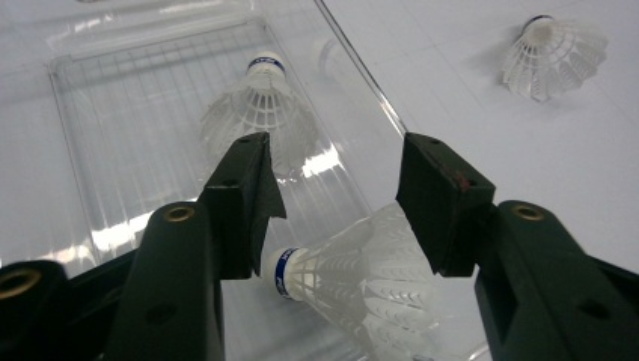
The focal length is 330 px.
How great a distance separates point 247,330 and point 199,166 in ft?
0.329

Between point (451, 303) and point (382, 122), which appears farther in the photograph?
point (382, 122)

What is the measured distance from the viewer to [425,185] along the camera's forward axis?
9.4 cm

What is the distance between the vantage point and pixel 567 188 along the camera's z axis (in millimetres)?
237

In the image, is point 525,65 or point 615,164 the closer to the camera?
point 615,164

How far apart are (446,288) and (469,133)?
4.62 inches

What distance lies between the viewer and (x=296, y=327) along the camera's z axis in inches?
6.85

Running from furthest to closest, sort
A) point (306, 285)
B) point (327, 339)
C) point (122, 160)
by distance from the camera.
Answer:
point (122, 160)
point (327, 339)
point (306, 285)

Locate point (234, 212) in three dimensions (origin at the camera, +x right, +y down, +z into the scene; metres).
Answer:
(-0.021, 0.008, 0.081)

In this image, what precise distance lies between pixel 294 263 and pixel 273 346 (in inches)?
2.01

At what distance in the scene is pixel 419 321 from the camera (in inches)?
5.92

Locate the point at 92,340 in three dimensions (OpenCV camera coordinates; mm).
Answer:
(-44, 31, 63)

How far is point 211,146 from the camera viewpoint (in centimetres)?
18.7

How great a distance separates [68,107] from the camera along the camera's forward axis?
207 mm

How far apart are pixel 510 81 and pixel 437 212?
238 mm

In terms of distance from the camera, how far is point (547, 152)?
0.813 ft

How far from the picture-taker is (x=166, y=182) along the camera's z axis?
19.6cm
